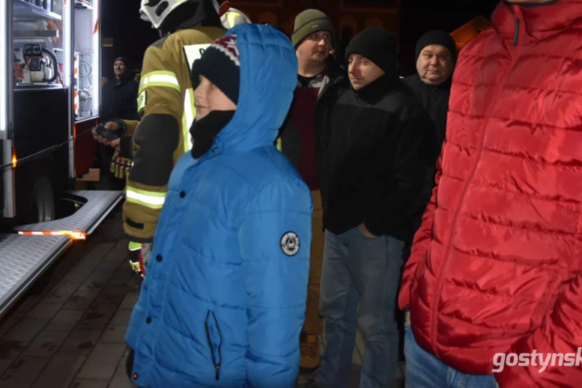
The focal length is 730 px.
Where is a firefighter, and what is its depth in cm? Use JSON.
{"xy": [163, 95], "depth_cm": 252.0}
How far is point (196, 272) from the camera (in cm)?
187.5
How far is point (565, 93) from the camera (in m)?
1.631
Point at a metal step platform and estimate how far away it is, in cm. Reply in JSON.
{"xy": [19, 260], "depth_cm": 362.6}
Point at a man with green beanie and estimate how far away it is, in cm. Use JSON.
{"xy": [302, 150], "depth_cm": 318.7}
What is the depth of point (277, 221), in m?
1.835
